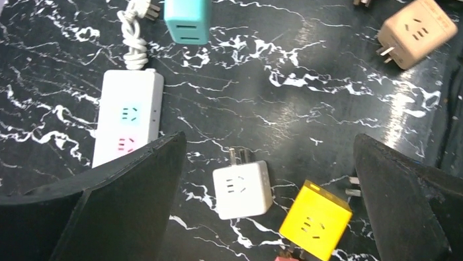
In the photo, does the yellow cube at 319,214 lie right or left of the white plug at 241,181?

Right

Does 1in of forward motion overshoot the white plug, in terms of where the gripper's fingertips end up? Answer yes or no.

No

